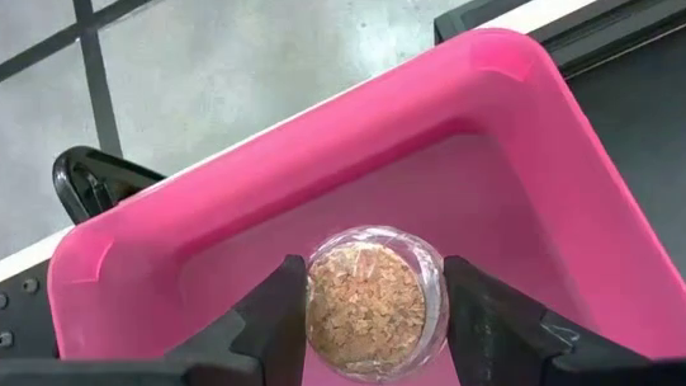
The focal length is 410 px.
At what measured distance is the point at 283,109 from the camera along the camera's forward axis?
1166mm

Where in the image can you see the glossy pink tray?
(311, 173)

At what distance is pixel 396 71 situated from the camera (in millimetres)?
129

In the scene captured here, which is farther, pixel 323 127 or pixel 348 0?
pixel 348 0

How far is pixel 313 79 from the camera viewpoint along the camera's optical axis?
115.7cm

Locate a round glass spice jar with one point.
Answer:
[374,304]

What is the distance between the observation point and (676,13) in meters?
0.161

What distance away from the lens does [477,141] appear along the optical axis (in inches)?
7.13

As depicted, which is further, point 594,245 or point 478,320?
point 594,245

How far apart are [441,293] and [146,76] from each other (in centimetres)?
142.5

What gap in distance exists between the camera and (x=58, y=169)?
0.188m

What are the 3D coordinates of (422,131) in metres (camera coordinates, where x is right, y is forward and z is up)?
(0.034, 0.175, 0.026)

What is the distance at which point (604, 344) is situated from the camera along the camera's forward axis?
0.202 ft

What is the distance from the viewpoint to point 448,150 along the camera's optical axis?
18.4cm

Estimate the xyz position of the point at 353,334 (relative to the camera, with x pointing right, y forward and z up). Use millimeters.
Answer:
(2, 95, -33)

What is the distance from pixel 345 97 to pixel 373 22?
1.104 meters

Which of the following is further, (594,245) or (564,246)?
(564,246)

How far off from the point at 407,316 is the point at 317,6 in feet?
4.065

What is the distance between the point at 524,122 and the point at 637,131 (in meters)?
0.060
